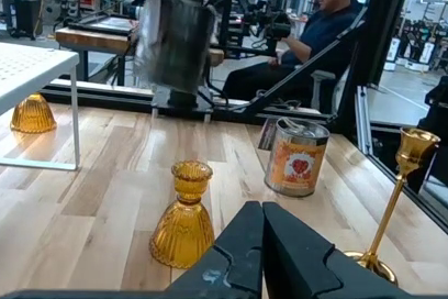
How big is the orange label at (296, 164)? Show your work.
Physical span ≈ 6.3 cm
Edges: (274, 161), (318, 168)
Apparent span = √((318 − 274)² + (168 − 161)²) = 45 px
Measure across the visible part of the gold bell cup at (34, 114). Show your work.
Physical span ≈ 6.3 cm
Edges: (11, 122), (49, 109)
Apparent span = √((49 − 11)² + (122 − 109)²) = 40 px
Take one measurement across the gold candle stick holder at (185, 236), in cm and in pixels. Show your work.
Physical span ≈ 10.4 cm
Edges: (175, 266), (204, 163)
Apparent span = √((204 − 175)² + (266 − 163)²) = 107 px
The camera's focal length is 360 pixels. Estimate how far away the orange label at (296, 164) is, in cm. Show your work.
Depth = focal length × physical span / apparent span = 360 × 6.3 / 45 = 50.4 cm
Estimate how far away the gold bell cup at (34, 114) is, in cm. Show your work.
Depth = focal length × physical span / apparent span = 360 × 6.3 / 40 = 56.7 cm
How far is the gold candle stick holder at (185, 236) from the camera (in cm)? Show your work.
Depth = focal length × physical span / apparent span = 360 × 10.4 / 107 = 35.0 cm
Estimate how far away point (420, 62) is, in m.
3.361
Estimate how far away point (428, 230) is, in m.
0.483
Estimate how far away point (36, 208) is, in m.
0.397
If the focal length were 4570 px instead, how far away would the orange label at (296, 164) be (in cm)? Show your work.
Depth = focal length × physical span / apparent span = 4570 × 6.3 / 45 = 639.8 cm
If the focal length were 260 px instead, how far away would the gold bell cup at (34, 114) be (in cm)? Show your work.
Depth = focal length × physical span / apparent span = 260 × 6.3 / 40 = 41.0 cm
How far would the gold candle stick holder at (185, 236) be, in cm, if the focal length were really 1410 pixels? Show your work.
Depth = focal length × physical span / apparent span = 1410 × 10.4 / 107 = 137.0 cm
